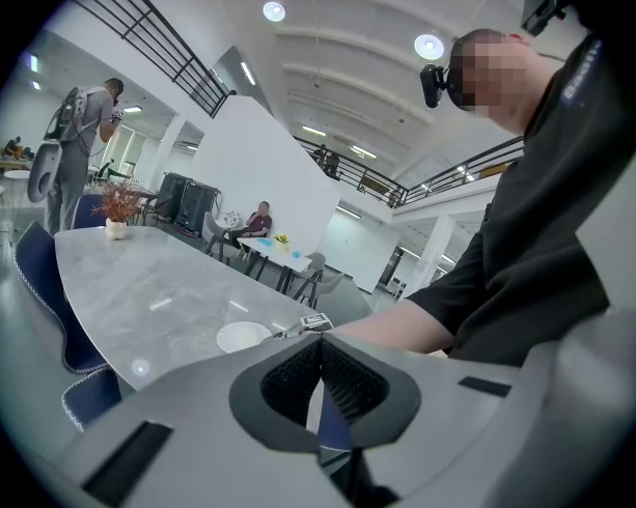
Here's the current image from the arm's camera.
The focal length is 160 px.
Question: In this picture, how far from the camera is the spot at (219, 252)?
Answer: roughly 1.59 metres

Question: For this image, determine the depth of the spot at (327, 185).
Answer: roughly 3.14 metres

Question: Give me the depth of the spot at (378, 200).
Answer: roughly 4.36 metres

Question: What is the depth value of the spot at (334, 167)?
Answer: roughly 4.51 metres

